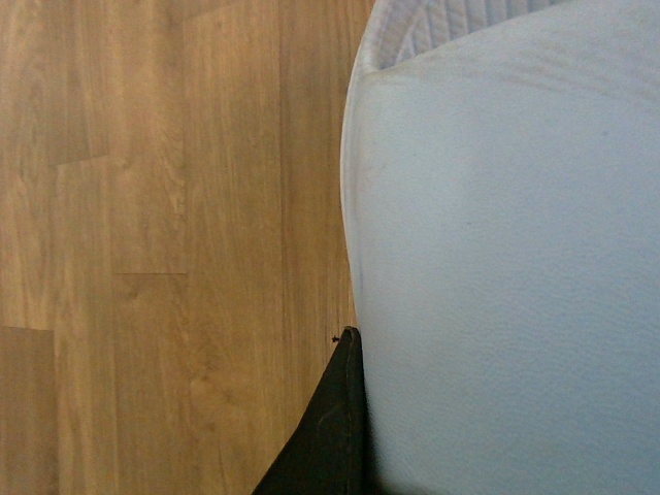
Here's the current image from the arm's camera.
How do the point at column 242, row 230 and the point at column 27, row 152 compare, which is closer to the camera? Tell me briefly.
The closer one is the point at column 242, row 230.
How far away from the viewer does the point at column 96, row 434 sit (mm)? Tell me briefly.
Roughly 512 mm from the viewpoint.
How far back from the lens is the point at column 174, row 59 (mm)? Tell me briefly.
About 430 mm.
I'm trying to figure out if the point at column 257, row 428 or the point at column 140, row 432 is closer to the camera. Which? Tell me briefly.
That's the point at column 257, row 428.
